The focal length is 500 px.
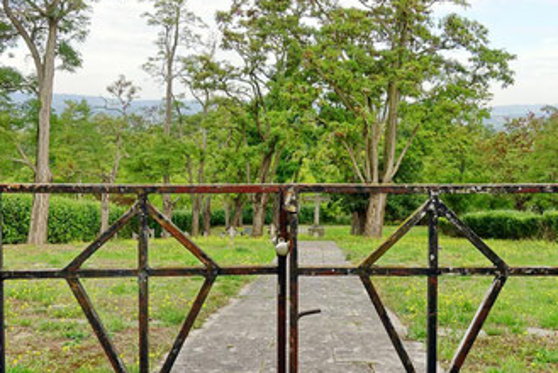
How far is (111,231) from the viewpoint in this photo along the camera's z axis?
2.95 meters

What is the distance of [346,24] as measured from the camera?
1696 cm

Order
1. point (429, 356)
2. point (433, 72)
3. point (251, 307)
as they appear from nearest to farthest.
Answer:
point (429, 356) < point (251, 307) < point (433, 72)

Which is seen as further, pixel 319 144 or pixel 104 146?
pixel 104 146

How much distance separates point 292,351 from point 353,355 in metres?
1.99

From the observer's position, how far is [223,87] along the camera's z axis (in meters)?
24.3

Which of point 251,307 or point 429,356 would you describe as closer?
point 429,356

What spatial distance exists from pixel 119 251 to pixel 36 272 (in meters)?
11.3

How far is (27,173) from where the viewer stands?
25.7 meters

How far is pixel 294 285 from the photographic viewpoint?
2841mm

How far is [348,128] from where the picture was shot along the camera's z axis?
1793 centimetres

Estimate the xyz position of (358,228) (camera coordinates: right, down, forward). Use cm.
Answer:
(374, 191, 2307)

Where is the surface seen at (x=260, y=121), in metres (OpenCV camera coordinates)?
(-0.88, -3.29, 25.01)

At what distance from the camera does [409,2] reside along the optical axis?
16560 millimetres

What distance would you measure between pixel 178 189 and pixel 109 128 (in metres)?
29.6

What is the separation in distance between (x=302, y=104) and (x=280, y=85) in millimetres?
3947

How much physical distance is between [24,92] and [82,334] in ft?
56.3

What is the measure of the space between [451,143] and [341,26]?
22.5 ft

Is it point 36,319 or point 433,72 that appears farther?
point 433,72

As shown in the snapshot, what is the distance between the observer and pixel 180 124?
1145 inches

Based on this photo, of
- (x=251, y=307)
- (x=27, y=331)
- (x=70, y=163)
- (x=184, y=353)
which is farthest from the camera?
(x=70, y=163)

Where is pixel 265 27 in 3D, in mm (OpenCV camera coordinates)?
(-550, -6939, 21693)

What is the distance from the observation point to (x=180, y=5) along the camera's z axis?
25164mm
